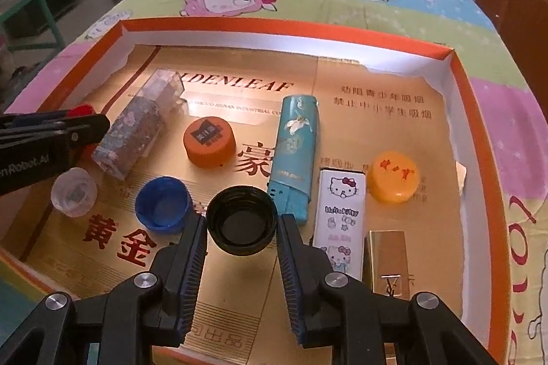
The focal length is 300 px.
Operator: In this frame rotated by 180 degrees, is the dark-topped orange cap located at x=209, y=141 to the left or right of the cartoon-cat lighter located at x=340, y=218?
Robot: Right
Operator: Which half of the picture (right or left) would you mask so that the part of the orange-rimmed cardboard tray located at x=472, y=115 stays visible?
Robot: Left
Operator: Which way would you flick the cartoon-cat lighter located at x=340, y=218, left or right from the camera's view, to shrink its gap to the dark-topped orange cap located at x=209, y=141?
Robot: Left
Operator: Which way should I push the orange-yellow cap located at x=392, y=177 to get it closer to the black cap located at x=242, y=219: left or right, from the camera's view?
Robot: Left
Operator: Sorting the image centre and the orange-yellow cap located at x=392, y=177 by x ascending, which comes first, the object or the centre?
Robot: The centre
Operator: If the blue cap located at x=163, y=203 stays put and the teal lighter located at x=294, y=152 is nudged so they separate, which way is the teal lighter located at x=294, y=152 nudged, right or left, as the camera sees it?
Robot: Right
